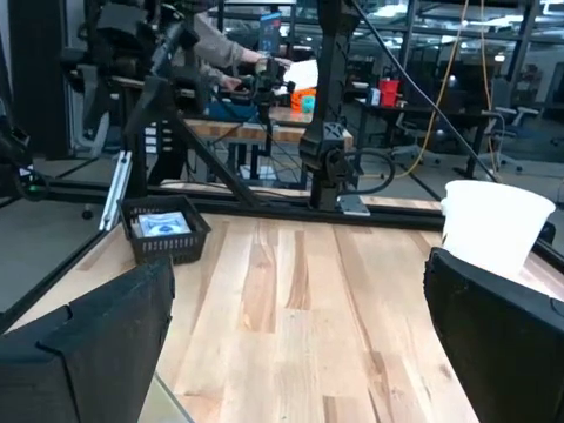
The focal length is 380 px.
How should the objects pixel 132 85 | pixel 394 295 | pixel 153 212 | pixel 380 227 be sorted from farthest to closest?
1. pixel 380 227
2. pixel 153 212
3. pixel 394 295
4. pixel 132 85

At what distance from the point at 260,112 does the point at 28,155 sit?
1.146 m

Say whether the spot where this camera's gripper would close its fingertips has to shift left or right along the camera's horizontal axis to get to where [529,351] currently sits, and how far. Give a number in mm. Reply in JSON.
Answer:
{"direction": "right", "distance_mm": 38}

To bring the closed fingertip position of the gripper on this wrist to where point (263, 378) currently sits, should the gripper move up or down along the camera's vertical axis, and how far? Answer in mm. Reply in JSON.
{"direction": "down", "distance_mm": 139}

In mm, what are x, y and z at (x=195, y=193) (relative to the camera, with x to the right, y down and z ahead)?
(-176, -37, 772)

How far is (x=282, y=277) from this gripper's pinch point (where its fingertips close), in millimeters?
426

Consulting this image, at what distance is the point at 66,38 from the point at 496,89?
14.447ft

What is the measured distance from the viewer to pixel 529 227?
551mm

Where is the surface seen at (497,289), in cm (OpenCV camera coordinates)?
(4.4, 1.6, 8.0)

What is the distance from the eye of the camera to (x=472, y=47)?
13.615ft

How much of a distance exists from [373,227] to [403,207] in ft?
0.456

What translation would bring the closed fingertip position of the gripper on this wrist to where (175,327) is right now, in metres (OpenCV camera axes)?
(-0.122, 0.108, 0.302)

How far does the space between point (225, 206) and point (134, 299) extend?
0.652m

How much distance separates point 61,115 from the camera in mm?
3398

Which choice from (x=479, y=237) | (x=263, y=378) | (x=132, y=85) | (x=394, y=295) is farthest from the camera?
(x=479, y=237)

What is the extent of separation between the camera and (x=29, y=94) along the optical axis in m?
3.279

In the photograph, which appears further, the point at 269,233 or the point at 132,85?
the point at 269,233

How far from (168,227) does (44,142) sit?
3596 mm

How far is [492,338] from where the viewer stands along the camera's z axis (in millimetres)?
79

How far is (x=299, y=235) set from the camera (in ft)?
2.187

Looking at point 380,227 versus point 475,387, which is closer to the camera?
point 475,387

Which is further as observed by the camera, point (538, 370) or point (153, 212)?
point (153, 212)

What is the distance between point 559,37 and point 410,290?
16.484ft

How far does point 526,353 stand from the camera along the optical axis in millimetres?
70

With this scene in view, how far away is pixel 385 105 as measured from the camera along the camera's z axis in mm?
3544

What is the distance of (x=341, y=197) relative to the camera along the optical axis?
0.792m

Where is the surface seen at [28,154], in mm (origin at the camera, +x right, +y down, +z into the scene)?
(-488, -110, 712)
